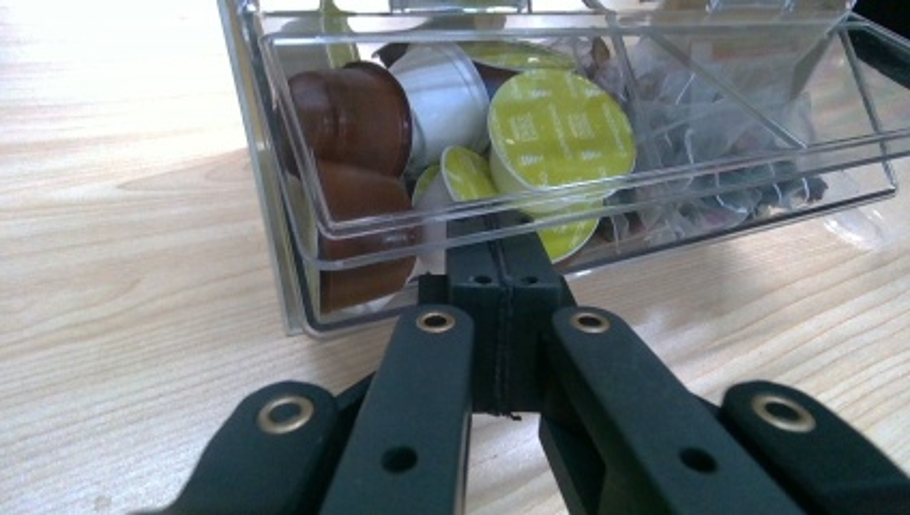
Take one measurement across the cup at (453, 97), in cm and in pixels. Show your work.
True size ≈ 2.7 cm
Opposite edges: (411, 107), (484, 91)
Size in pixels = √((484 − 411)² + (107 − 91)²) = 75 px
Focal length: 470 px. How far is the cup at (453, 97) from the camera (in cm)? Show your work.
Depth = focal length × true size / size in pixels = 470 × 2.7 / 75 = 16.9 cm
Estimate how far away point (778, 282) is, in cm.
27.0
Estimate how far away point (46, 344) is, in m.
0.177
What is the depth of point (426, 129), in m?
0.170
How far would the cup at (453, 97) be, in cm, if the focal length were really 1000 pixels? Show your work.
Depth = focal length × true size / size in pixels = 1000 × 2.7 / 75 = 36.0 cm
